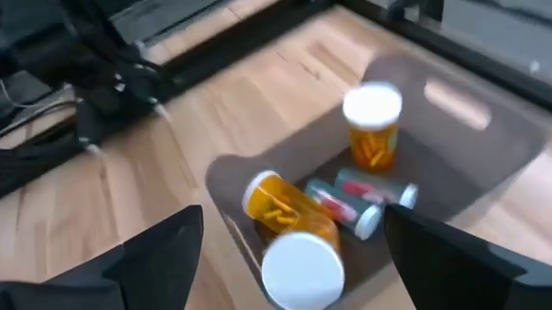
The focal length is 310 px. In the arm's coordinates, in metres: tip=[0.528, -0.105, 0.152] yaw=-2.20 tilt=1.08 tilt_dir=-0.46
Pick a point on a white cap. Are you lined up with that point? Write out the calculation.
White cap: pixel (303, 268)
Where the gripper would land if lowered vertically: (329, 280)
Offset right in the picture ≈ -0.013 m
Offset up in the picture ≈ 0.006 m
Picture right, in the arm's axes = (cos(yaw), sin(yaw)) = (cos(-2.20), sin(-2.20)) = (-0.589, -0.808)
Picture up, in the arm's axes = (-sin(yaw), cos(yaw)) = (0.808, -0.589)
Move = offset right × picture right + offset up × picture up = -0.013 × (-0.589, -0.808) + 0.006 × (0.808, -0.589) = (0.013, 0.007) m
New position = tip + move = (0.528, -0.105) + (0.013, 0.007) = (0.541, -0.098) m
Length of the move = √(0.013² + 0.007²) = 0.015 m
Lined up (within 0.02 m)? 0.015 < 0.02, so yes
